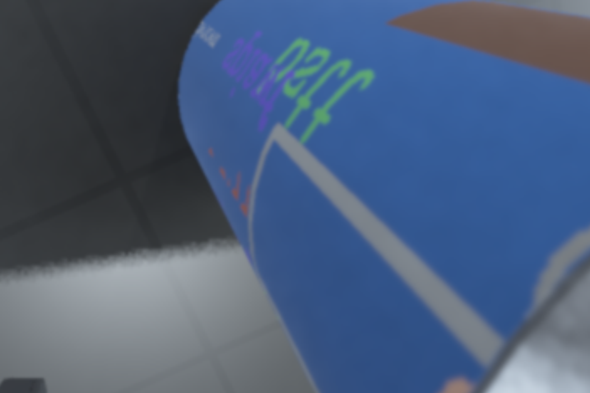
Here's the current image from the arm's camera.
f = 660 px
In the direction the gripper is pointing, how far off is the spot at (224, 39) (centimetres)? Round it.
3 centimetres.
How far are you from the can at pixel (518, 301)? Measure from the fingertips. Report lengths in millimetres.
97 millimetres.
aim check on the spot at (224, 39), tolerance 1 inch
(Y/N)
N.
